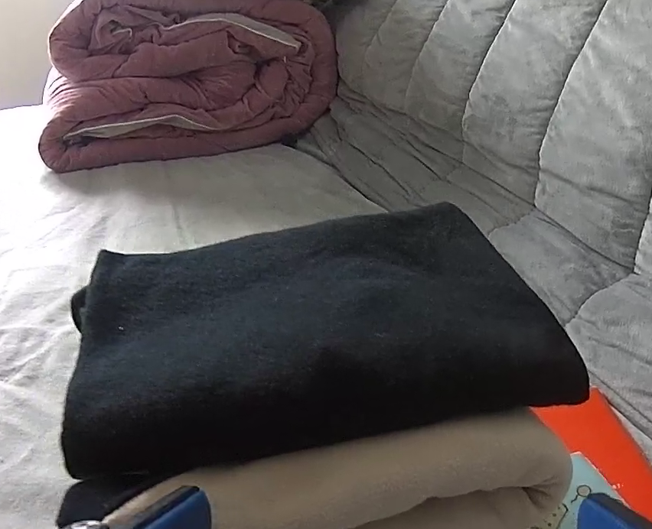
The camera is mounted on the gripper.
Which one is closer to the lens, the surface at (347,390) or the surface at (288,171), in this image? Format: JSON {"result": "surface at (347,390)"}
How far does the camera sit from the surface at (440,351), in centimetres? Format: JSON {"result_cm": 19.9}
the depth at the surface at (107,397), in centimetres? Format: JSON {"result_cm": 18.3}
Tell me the distance from the viewpoint to the surface at (146,34). (in centimetres) Format: JSON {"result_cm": 86.6}
how far away is the surface at (107,397) from the surface at (440,351)
(in centimetres) Format: JSON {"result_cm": 11.9}
Camera distance of the surface at (334,48), in centimetres? Format: JSON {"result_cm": 96.9}
Estimate how far from the lens the surface at (119,81) is. (in centimetres) Format: JSON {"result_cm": 86.5}
